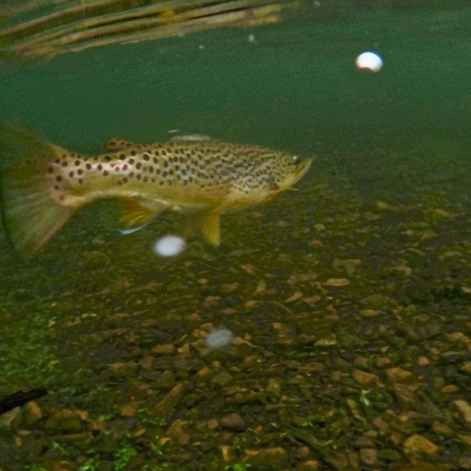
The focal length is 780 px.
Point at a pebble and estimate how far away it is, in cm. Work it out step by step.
Position in the image: (419, 445)
Edge pixels: (403, 443), (438, 448)
Apparent span = √((438 - 403)² + (448 - 443)²) = 35 px
Real span ≈ 4.0 cm
Distance from the camera = focal length × real span / apparent span = 780 × 4.0 / 35 = 89.1 cm
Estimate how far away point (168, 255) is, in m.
1.057
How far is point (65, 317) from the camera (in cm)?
101.2
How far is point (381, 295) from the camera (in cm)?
103.1
